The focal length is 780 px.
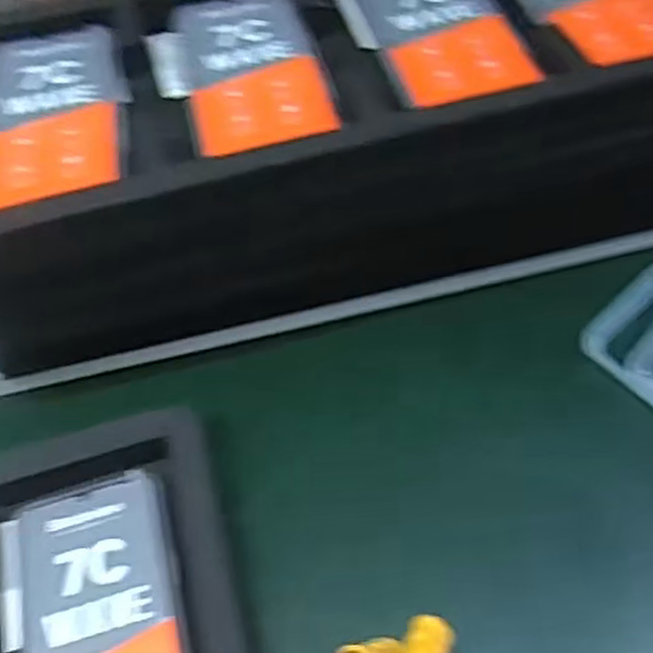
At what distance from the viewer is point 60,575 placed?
399 millimetres

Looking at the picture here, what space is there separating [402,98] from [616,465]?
23.5cm

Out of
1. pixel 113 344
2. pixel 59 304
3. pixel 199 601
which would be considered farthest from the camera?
pixel 113 344

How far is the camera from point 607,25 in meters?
0.455

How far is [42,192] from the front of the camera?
15.90 inches

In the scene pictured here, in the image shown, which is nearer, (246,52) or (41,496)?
(41,496)

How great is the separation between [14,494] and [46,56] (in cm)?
26.4

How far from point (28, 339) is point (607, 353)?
1.089ft

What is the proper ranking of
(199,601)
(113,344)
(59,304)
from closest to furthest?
(199,601) → (59,304) → (113,344)

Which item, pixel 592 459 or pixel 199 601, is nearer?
pixel 199 601

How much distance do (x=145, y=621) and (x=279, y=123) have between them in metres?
0.266

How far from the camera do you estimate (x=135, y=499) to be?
421 mm

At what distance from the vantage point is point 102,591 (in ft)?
1.294

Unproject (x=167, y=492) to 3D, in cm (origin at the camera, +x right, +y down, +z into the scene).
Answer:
(-8.5, 8.9, 42.0)

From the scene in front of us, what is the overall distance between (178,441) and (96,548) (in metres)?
0.069

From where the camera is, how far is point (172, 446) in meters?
0.433

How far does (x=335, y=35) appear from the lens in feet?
1.644

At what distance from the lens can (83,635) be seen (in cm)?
38.2

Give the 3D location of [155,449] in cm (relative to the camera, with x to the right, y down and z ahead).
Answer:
(-9.4, 6.8, 43.3)

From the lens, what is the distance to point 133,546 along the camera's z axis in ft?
1.331

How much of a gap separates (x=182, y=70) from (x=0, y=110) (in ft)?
0.355

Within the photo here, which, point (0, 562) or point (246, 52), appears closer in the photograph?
point (0, 562)

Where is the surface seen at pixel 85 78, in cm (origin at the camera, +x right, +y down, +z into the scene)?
(-14.5, -14.9, 47.8)
